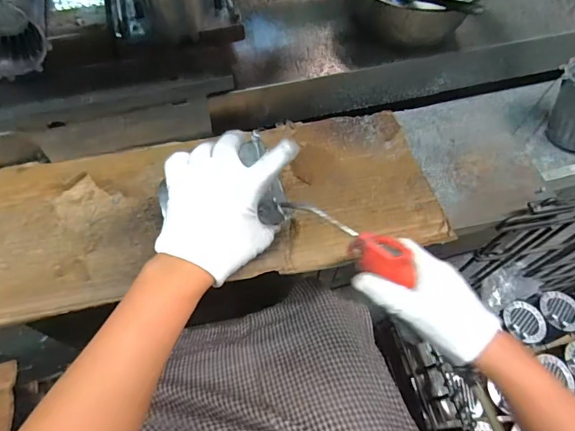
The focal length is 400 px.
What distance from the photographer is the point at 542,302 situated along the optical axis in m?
0.911

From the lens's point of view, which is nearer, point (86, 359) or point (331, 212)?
point (86, 359)

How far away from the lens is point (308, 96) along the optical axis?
0.568 metres

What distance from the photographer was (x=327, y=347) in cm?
59.8

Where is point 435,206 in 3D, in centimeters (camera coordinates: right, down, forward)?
(18.0, -1.1, 48.9)

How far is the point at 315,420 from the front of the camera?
0.490 meters

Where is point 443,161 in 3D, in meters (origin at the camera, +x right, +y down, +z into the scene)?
(0.210, -0.074, 0.537)

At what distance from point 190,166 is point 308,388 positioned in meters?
0.343

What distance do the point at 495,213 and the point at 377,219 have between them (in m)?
0.148

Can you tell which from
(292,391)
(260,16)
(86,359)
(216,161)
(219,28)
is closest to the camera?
(86,359)

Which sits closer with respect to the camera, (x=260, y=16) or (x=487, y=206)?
(x=487, y=206)

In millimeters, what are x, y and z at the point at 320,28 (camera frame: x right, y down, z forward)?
(50, -283, 586)

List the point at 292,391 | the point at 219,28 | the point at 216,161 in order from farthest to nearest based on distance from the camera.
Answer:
the point at 292,391
the point at 219,28
the point at 216,161

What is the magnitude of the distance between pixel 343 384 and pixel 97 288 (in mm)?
329

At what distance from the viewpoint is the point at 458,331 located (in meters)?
0.352

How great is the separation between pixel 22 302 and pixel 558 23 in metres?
0.828

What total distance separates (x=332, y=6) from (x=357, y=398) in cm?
56.7

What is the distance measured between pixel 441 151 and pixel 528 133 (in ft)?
0.749

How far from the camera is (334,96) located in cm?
57.9

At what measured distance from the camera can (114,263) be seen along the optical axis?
450mm

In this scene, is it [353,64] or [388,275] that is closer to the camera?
[388,275]

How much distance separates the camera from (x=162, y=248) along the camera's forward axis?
348mm

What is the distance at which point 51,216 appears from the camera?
475 mm
